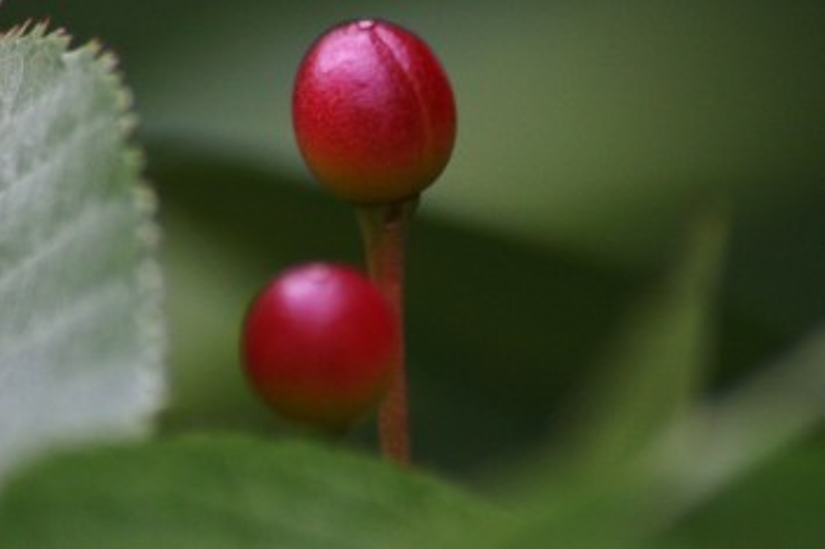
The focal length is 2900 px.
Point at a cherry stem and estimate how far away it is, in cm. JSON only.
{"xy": [391, 288], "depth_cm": 15.4}
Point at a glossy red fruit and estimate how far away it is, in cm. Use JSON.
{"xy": [372, 113], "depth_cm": 15.4}
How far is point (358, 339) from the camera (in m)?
0.140
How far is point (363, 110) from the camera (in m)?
0.154
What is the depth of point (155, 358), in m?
0.126
